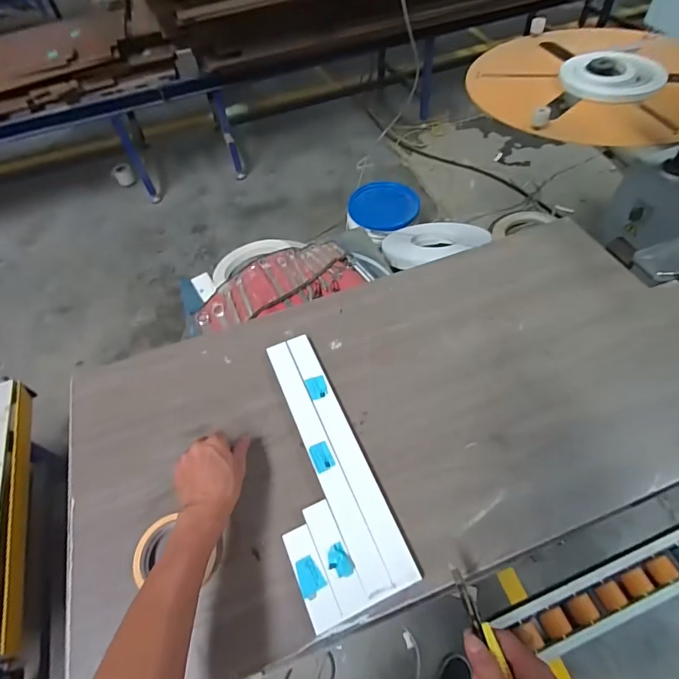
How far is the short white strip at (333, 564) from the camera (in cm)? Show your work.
Opposite edges: (311, 505), (358, 611)
Real size ≈ 14.4 cm
Apparent size = sqrt((358 - 311)^2 + (611 - 505)^2) = 116 px
Focal length ≈ 420 px
Distance from the camera = focal length * real size / apparent size = 420 * 14.4 / 116 = 52.1 cm
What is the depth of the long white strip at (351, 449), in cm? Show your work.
Opposite edges: (299, 338), (409, 585)
Real size ≈ 39.2 cm
Apparent size = sqrt((409 - 299)^2 + (585 - 338)^2) = 270 px
Distance from the camera = focal length * real size / apparent size = 420 * 39.2 / 270 = 61.0 cm
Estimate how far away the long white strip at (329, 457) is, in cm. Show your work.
Opposite edges: (279, 343), (379, 593)
Real size ≈ 38.5 cm
Apparent size = sqrt((379 - 279)^2 + (593 - 343)^2) = 269 px
Distance from the camera = focal length * real size / apparent size = 420 * 38.5 / 269 = 60.1 cm
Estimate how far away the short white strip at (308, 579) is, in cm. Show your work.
Opposite edges: (294, 529), (330, 629)
Real size ≈ 12.8 cm
Apparent size = sqrt((330 - 294)^2 + (629 - 529)^2) = 106 px
Distance from the camera = focal length * real size / apparent size = 420 * 12.8 / 106 = 50.7 cm
